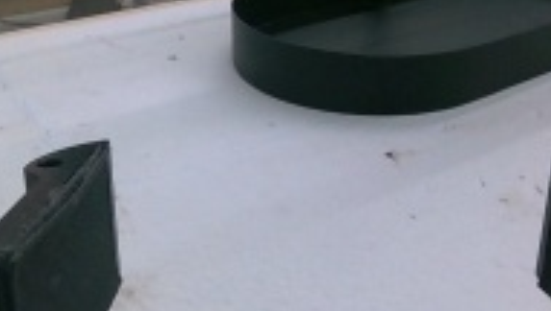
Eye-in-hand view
The distance from the camera to the spot at pixel 263,188 comes out to 0.24 m.
The estimated depth of the spot at pixel 546,142 from the camera is 0.27 m.
The spot at pixel 263,188 and the spot at pixel 90,96 are 0.12 m apart.
Between the spot at pixel 520,159 and the spot at pixel 191,280, the greater distance from the camera belongs to the spot at pixel 520,159.
The camera sees the spot at pixel 497,277 at a depth of 0.20 m.
Measured from the camera, the farther of the spot at pixel 405,182 and the spot at pixel 90,96 is the spot at pixel 90,96.
Going straight from the spot at pixel 520,159 to the spot at pixel 546,142 covers 0.02 m.
